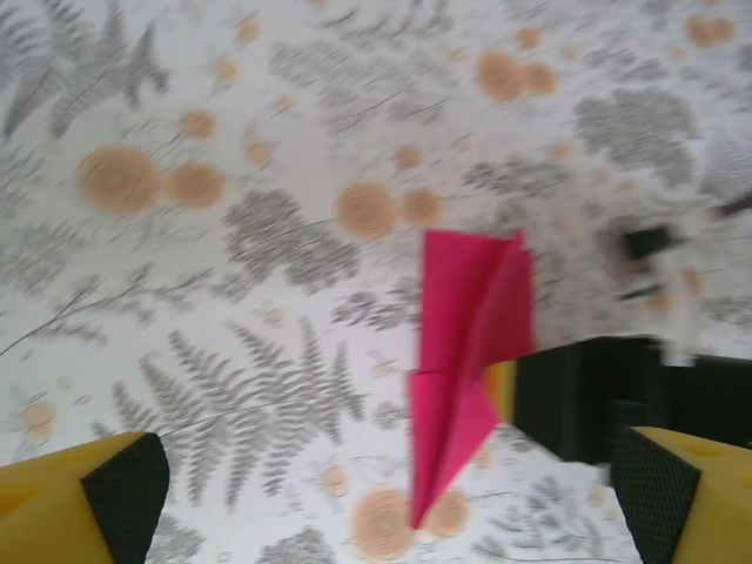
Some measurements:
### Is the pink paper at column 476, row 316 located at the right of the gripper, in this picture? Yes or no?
Yes.

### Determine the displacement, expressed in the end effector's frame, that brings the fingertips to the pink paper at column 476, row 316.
Right: 6.3 cm, then down: 8.4 cm, then forward: 20.0 cm.

